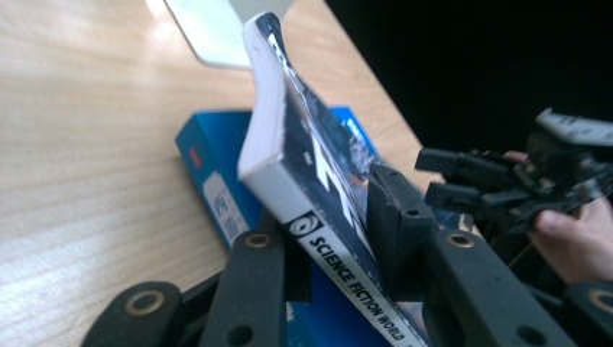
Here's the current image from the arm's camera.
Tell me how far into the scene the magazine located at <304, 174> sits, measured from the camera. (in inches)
I'd say 2.6 inches.

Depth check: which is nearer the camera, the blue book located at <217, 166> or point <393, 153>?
The blue book located at <217, 166> is the nearer one.

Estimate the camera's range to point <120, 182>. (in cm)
I'd say 17.0 centimetres.

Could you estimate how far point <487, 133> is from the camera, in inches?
It's roughly 32.5 inches from the lens.

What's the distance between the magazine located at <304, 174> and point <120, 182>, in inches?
Best guess: 5.7 inches.

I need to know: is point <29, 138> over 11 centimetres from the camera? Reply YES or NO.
YES

